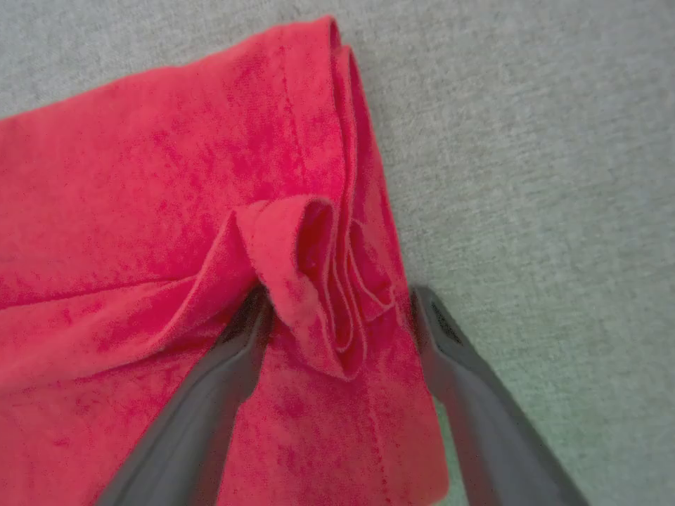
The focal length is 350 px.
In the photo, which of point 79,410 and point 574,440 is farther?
point 79,410

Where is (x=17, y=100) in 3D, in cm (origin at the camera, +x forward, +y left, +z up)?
(12.0, 11.5, 5.5)

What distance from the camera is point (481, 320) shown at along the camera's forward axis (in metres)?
0.091

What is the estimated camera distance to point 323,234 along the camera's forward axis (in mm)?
85

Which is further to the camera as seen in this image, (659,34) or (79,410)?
(79,410)

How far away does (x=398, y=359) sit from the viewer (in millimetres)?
93

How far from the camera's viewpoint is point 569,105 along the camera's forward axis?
3.38 inches

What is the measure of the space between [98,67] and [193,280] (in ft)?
0.265

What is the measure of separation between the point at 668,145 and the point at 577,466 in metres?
0.085

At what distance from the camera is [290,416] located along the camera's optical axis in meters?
0.097

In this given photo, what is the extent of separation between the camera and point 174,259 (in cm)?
10.0

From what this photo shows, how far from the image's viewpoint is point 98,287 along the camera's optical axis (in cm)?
10.5

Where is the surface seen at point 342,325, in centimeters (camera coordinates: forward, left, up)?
(8.9, -0.1, -1.9)

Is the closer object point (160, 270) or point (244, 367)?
point (244, 367)

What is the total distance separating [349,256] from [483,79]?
0.059m

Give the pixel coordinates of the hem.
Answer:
[309,281]

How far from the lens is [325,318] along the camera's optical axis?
0.084m

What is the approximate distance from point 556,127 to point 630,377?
0.067 m
